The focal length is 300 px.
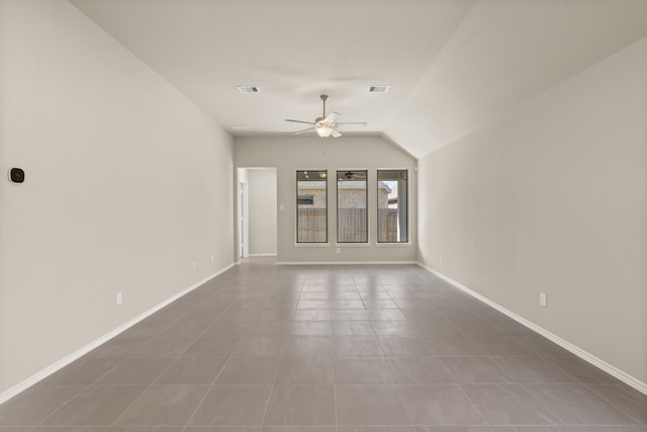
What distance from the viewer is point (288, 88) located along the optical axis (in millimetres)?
4289

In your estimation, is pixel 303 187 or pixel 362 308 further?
pixel 303 187

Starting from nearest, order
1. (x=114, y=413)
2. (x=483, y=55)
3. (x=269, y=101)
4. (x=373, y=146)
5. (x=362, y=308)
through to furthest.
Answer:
(x=114, y=413), (x=483, y=55), (x=362, y=308), (x=269, y=101), (x=373, y=146)

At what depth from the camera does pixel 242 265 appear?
7.06 meters

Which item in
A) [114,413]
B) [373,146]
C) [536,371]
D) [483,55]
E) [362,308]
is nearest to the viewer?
[114,413]

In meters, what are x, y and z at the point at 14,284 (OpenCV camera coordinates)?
(-2.13, 0.48, 2.04)

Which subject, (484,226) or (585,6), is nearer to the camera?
(585,6)

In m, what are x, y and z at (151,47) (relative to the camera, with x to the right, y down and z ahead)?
(-1.87, -1.83, 3.20)

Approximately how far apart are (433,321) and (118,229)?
11.7 feet

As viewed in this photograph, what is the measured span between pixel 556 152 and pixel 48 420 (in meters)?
4.41

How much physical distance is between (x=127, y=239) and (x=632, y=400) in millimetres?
4451

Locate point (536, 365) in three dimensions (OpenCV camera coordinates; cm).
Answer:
(173, 121, 239)

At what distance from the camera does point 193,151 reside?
4.91 metres

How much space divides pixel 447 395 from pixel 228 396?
4.91ft

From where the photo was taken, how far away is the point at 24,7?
2129 millimetres

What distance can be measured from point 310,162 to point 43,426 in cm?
619

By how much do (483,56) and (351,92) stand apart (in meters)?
1.92

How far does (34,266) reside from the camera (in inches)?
86.0

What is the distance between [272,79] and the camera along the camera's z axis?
400cm

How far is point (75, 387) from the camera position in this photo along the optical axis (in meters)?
2.11

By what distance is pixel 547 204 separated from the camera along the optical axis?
2928 millimetres

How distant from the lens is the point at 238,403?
1949 millimetres

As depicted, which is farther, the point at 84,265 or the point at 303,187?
the point at 303,187
